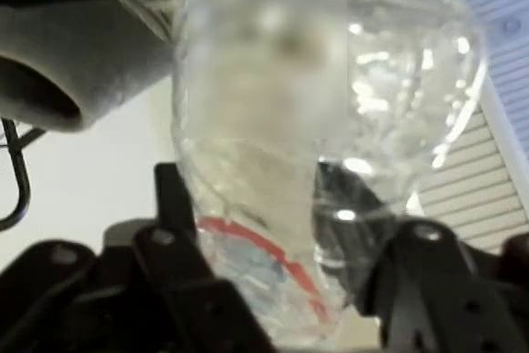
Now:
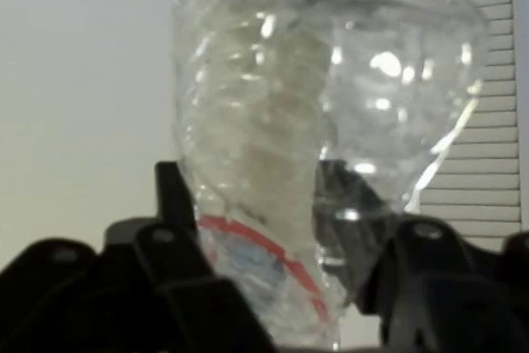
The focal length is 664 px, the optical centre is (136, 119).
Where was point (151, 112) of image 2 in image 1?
hidden
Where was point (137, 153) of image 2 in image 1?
hidden
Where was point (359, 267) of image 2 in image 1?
on the gripper
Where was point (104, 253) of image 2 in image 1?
on the gripper
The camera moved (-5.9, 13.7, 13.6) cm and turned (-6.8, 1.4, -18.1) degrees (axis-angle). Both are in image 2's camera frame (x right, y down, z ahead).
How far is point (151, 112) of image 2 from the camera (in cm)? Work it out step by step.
Match in image 1: hidden, so can't triangulate
Depth ≈ 121.1 cm
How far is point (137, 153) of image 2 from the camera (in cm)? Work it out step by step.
Match in image 1: hidden, so can't triangulate
Depth ≈ 118.2 cm
